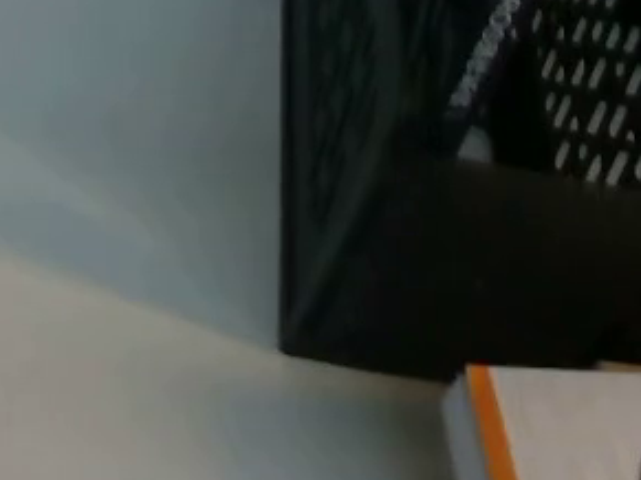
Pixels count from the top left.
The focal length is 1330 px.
1. How much further from the camera does the spot at pixel x=593, y=148 appear to be than the spot at pixel x=289, y=474, in mm? Leave out the unit.
113
2. What's the camera depth reading for the spot at pixel x=139, y=75, in mm? Leave out the unit.
472
3. If I'm looking through this camera, how far away is the spot at pixel x=161, y=401, in mm? Leave out the unit.
388
4. distance camera the spot at pixel x=375, y=34
I need it in mm. Leave out the unit.
384
5. depth of the spot at pixel x=432, y=210
I need it in mm. Leave out the unit.
364
